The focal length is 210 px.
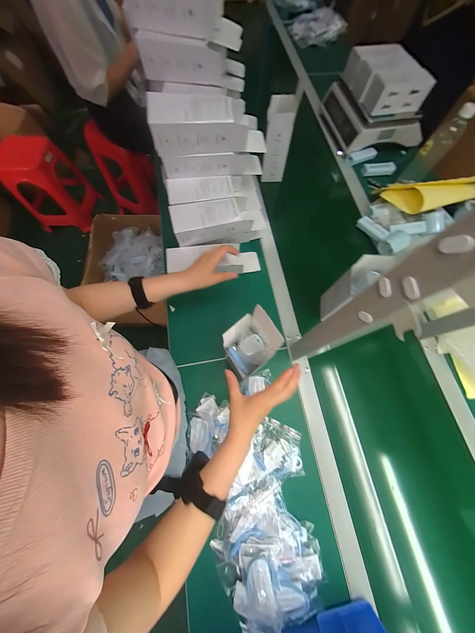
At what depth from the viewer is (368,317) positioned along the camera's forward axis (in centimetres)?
22.8

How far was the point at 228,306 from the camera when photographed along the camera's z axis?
57.6cm

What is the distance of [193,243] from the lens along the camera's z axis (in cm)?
54.9

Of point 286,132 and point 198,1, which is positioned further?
point 286,132

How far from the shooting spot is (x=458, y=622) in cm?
48.0

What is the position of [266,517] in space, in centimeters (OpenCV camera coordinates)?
(5.7, 39.6, 41.0)

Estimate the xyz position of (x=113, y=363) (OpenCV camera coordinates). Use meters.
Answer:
(-0.127, 0.048, 0.215)

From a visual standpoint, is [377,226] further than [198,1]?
Yes

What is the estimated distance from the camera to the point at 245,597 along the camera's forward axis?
367 millimetres

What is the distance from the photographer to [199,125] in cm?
40.8

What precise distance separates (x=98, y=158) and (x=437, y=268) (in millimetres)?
1516

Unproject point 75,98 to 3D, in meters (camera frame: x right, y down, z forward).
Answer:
(-1.242, -1.669, 1.620)

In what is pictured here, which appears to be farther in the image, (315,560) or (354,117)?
(354,117)

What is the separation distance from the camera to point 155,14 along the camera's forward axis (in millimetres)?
431

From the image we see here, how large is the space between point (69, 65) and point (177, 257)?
0.821 m

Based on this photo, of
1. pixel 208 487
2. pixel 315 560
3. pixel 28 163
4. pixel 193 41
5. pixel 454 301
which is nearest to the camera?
pixel 208 487

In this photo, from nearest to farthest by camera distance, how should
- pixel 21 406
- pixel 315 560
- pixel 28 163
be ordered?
1. pixel 21 406
2. pixel 315 560
3. pixel 28 163

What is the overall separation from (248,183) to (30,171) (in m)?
1.274

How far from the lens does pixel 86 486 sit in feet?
0.516

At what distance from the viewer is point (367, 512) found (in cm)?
42.8

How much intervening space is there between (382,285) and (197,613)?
68.6 centimetres

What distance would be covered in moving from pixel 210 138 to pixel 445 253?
1.585 feet

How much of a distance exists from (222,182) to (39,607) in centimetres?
65.1
